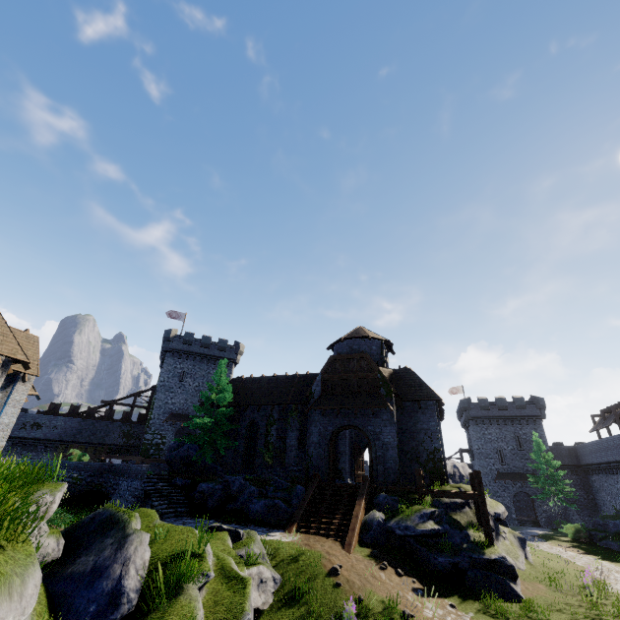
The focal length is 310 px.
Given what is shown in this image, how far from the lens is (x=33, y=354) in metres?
23.3

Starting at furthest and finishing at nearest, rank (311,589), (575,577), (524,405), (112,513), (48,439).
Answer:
(524,405), (48,439), (575,577), (311,589), (112,513)

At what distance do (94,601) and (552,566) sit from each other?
25464 millimetres

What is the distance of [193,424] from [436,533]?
62.6 feet

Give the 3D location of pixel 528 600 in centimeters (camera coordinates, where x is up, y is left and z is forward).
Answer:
(-1198, -896, 1285)

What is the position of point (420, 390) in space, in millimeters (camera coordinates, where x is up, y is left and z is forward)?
(-6511, -8777, 24906)

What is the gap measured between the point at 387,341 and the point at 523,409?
34453 mm

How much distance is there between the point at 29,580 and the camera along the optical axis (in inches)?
159

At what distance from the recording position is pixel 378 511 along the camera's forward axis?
1713 cm

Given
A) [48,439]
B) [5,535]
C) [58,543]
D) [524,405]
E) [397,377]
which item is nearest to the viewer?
[5,535]

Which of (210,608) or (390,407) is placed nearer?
(210,608)

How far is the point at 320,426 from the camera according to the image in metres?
23.2

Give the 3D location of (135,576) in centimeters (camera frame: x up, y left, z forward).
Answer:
(-583, 380, 686)

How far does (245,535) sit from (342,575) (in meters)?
3.94

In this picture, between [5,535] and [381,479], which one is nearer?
[5,535]

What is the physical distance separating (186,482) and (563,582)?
22.7 m

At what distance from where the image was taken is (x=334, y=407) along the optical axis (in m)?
22.7

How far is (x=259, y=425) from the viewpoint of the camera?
28014 mm

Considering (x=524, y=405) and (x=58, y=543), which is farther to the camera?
(x=524, y=405)

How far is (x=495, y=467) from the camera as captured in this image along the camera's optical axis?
154ft

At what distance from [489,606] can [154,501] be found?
56.5 ft

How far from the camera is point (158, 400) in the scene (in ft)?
139

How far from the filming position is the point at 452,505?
18905mm
